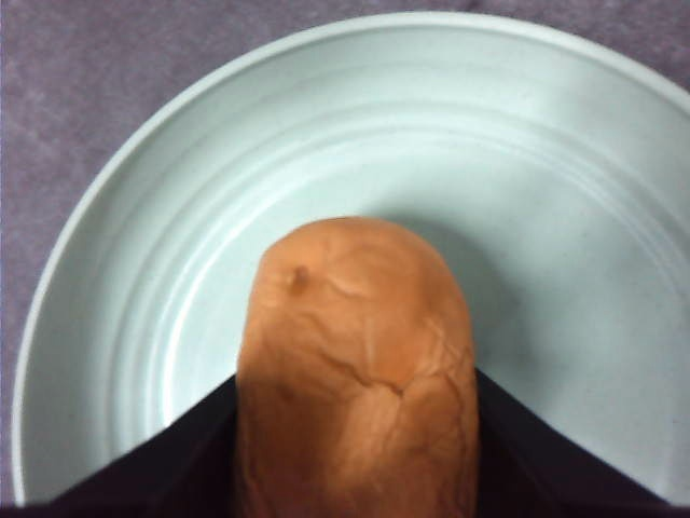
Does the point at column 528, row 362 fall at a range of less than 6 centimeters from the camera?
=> No.
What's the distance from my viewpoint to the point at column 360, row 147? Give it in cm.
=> Around 13.4 centimeters.
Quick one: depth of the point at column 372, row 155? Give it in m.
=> Around 0.133 meters.
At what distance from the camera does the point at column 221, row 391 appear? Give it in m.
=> Around 0.095 meters.
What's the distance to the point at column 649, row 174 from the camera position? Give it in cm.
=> Around 11.4 centimeters.
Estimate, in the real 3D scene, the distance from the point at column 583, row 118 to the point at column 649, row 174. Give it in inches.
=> Around 0.8 inches.
